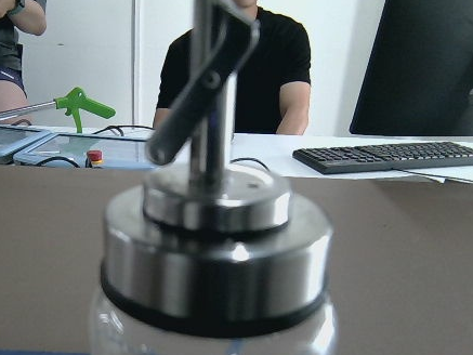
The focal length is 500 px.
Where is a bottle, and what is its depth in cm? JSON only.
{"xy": [214, 321], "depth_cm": 9.6}
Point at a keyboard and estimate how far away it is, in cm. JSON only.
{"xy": [438, 154], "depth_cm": 112.2}
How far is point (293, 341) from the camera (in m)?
0.104
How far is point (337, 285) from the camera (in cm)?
41.9
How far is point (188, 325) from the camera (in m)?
0.097
